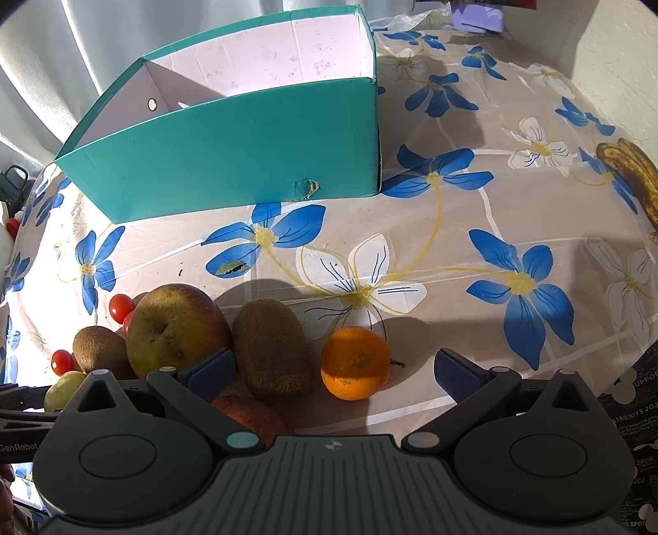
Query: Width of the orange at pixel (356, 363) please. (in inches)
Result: 1.5
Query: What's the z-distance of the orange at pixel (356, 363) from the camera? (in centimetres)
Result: 15.6
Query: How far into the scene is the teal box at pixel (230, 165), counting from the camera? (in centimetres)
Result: 20.9
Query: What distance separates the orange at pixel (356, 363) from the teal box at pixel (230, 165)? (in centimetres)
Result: 16.4
